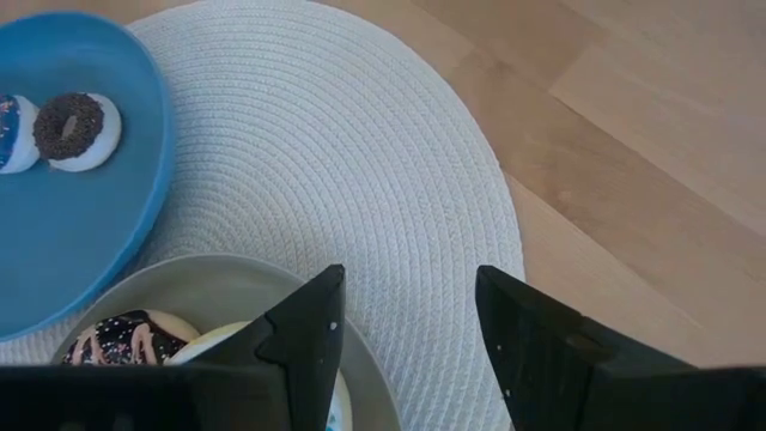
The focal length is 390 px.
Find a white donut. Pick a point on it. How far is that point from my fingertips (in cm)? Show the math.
Where the fingertips would meet: pixel (421, 283), depth ≈ 10.9 cm
White donut: pixel (19, 156), depth ≈ 23.3 cm
Ahead = object depth - fingertip depth = 23.3 - 10.9 = 12.4 cm
Right of the fingertips ≈ -23.2 cm
Down from the fingertips ≈ -5.6 cm
Total distance = sqrt(ahead^2 + right^2 + down^2) = sqrt(12.4^2 + (-23.2)^2 + (-5.6)^2) = 26.9 cm
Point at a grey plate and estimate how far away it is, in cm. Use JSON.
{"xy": [217, 289], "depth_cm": 20.2}
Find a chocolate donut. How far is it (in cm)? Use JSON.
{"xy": [139, 337], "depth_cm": 17.6}
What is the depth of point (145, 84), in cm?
23.9
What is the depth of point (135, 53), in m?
0.235
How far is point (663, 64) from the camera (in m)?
0.196
